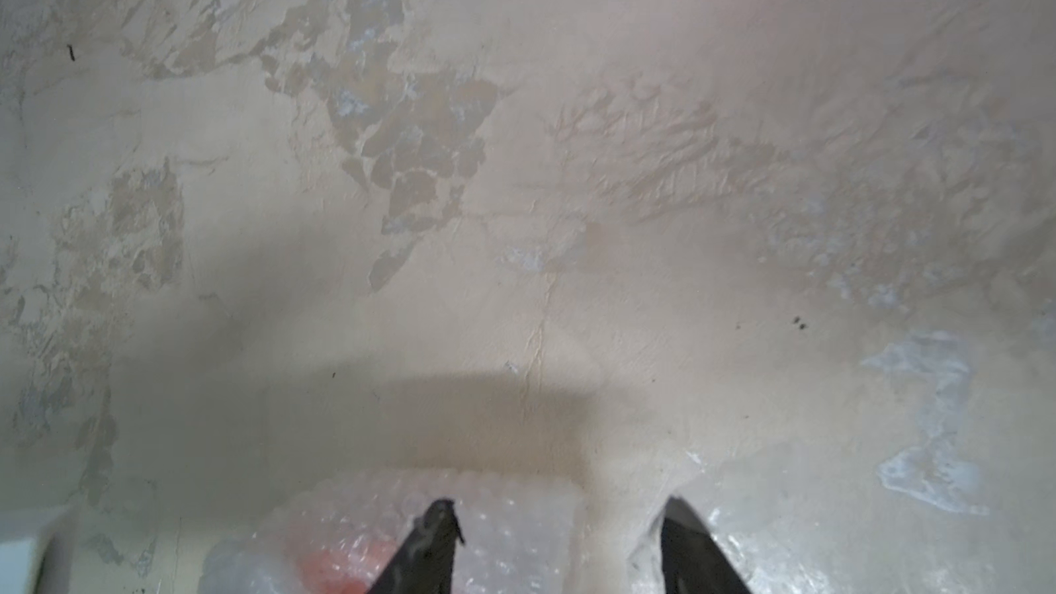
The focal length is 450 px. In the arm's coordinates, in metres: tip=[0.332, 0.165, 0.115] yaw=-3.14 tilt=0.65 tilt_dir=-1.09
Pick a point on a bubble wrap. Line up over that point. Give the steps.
Bubble wrap: pixel (285, 581)
Where the gripper would land: (640, 430)
Error right in the image ≈ -0.115 m
Error up in the image ≈ -0.045 m
Image right, in the arm's axes = (cos(yaw), sin(yaw)) = (cos(-3.14), sin(-3.14)) = (-1.000, -0.002)
Image up, in the arm's axes = (-sin(yaw), cos(yaw)) = (0.002, -1.000)
Move = error right × image right + error up × image up = -0.115 × (-1.000, -0.002) + (-0.045) × (0.002, -1.000) = (0.115, 0.045) m
Goal = tip + move = (0.332, 0.165) + (0.115, 0.045) = (0.447, 0.210) m
Distance to move = √(0.115² + 0.045²) = 0.123 m
Lined up to begin with (within 0.02 m)? 0.123 ≥ 0.02, so no
